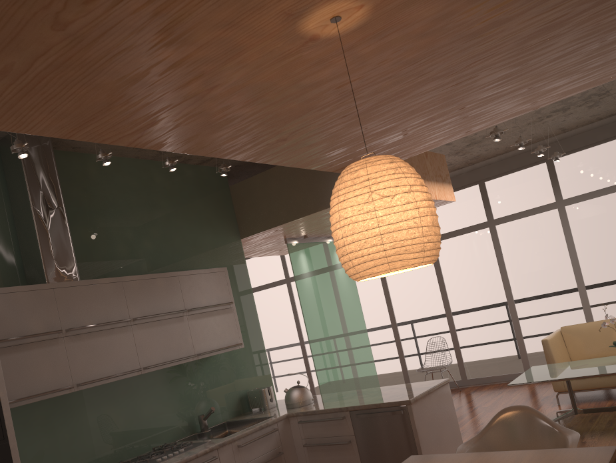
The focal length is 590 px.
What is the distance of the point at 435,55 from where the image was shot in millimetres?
3020

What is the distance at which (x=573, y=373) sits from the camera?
562cm

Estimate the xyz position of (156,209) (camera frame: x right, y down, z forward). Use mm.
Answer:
(-1381, -200, 5377)

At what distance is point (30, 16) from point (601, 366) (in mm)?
5667

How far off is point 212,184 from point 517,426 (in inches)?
150

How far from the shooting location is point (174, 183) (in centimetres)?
565

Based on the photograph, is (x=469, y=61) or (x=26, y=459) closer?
(x=469, y=61)

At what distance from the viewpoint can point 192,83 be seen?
2.68 meters

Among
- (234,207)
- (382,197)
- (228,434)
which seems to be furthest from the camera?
(234,207)

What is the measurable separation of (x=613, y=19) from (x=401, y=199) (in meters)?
1.83

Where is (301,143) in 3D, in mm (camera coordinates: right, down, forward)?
(-44, -576, 3940)

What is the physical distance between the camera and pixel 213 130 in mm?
3323

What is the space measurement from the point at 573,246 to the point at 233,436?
6.07 meters

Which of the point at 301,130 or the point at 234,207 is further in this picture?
the point at 234,207

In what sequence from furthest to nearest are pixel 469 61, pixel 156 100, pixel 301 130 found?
pixel 301 130, pixel 469 61, pixel 156 100

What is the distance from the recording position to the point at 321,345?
6.87 meters

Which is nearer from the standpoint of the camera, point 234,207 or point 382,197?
point 382,197

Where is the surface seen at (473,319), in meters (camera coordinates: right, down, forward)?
(2.62, 1.39, 9.26)

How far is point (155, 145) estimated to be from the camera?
335cm

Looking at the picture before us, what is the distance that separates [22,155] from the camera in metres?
3.44

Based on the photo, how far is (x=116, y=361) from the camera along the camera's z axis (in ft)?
13.6

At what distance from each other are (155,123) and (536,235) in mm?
7054

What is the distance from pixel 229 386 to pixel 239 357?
1.05ft
